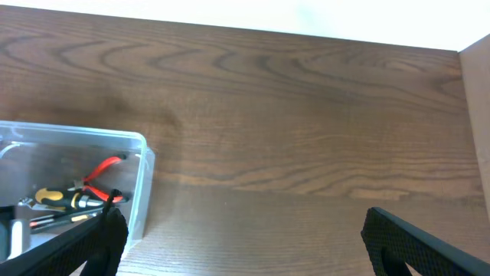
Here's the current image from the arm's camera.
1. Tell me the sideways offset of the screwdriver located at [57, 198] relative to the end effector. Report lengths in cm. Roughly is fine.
Just about 31cm left.
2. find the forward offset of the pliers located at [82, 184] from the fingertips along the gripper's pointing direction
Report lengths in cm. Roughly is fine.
Approx. 29cm.
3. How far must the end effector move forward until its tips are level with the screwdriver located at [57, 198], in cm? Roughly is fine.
26cm more.
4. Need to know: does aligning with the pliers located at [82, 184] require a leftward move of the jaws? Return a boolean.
true
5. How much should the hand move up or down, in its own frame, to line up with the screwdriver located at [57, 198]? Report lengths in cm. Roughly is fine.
It's 19cm down in the gripper's frame.
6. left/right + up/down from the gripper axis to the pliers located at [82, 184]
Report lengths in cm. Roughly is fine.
It's 29cm left and 19cm down.
